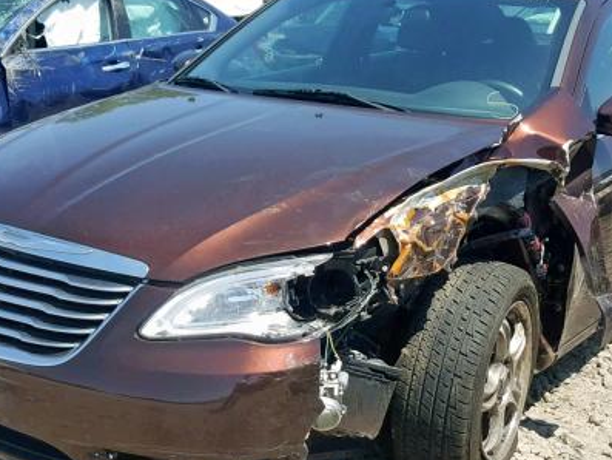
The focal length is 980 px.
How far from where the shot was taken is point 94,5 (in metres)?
7.43

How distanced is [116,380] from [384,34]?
217cm

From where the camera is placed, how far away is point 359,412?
2887mm

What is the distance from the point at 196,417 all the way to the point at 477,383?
0.98m

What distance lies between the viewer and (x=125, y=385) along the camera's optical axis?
2.58 metres

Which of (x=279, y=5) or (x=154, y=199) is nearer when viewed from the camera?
(x=154, y=199)

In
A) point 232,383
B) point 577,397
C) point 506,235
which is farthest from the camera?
point 577,397

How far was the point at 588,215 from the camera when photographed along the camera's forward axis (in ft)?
12.1

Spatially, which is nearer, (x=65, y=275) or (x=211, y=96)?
(x=65, y=275)

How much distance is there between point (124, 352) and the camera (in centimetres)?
260

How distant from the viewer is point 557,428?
393 centimetres

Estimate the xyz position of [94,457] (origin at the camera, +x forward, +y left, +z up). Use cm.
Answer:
(268, 58, -62)

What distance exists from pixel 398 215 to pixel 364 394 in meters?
0.54

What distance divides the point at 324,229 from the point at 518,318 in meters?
1.01

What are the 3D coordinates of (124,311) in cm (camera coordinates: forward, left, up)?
(265, 49, -22)

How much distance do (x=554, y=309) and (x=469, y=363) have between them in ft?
2.80

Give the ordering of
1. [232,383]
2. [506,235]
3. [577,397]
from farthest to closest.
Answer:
[577,397]
[506,235]
[232,383]

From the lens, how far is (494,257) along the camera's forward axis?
11.8ft

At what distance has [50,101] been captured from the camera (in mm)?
6880

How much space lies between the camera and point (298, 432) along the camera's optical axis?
2.68m

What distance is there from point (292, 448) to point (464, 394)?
66cm

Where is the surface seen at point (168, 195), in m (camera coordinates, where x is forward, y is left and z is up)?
(2.94, 0.41, 0.10)

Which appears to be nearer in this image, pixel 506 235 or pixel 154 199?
pixel 154 199
